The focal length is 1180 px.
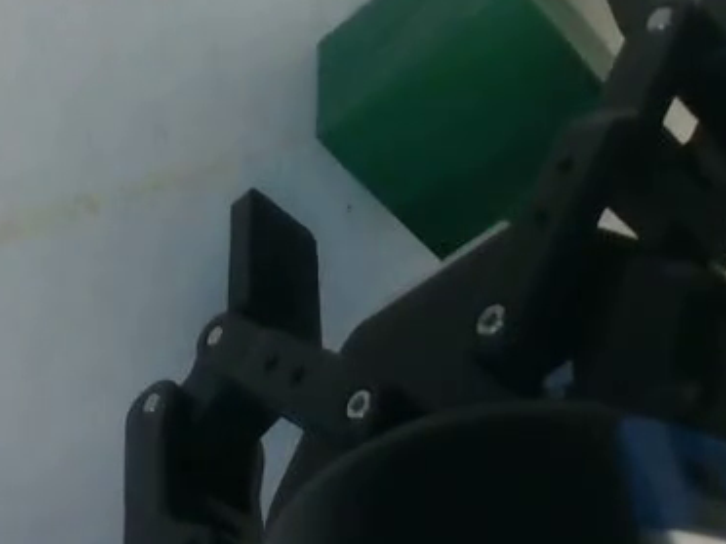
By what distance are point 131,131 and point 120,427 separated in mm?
97

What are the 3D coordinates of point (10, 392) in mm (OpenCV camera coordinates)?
(-101, 35, 334)

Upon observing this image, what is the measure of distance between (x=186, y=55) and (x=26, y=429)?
130 millimetres

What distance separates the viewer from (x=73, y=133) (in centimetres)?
28.8

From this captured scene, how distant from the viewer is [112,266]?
0.310 metres

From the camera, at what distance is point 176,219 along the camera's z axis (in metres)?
0.302

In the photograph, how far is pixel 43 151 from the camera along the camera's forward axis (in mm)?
290

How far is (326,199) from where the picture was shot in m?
0.299

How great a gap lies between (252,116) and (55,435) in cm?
12.1

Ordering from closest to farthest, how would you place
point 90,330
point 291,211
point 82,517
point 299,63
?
1. point 299,63
2. point 291,211
3. point 90,330
4. point 82,517

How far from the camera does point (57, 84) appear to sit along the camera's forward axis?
0.919 ft

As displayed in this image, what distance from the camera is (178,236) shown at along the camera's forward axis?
0.305m

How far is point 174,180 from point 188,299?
0.037 metres

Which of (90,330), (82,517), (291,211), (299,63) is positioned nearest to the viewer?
(299,63)

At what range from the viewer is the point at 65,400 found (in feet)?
1.102

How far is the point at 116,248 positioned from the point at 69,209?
1.6cm

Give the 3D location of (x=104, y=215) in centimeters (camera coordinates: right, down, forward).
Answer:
(-6.6, -1.5, 30.1)

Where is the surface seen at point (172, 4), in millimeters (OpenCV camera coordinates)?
(-44, -61, 269)

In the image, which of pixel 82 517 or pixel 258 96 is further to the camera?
pixel 82 517

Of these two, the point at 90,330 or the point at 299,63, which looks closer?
the point at 299,63

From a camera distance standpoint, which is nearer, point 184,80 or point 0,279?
point 184,80

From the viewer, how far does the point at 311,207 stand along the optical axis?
0.984 ft

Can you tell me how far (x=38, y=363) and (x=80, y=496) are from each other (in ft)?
0.168
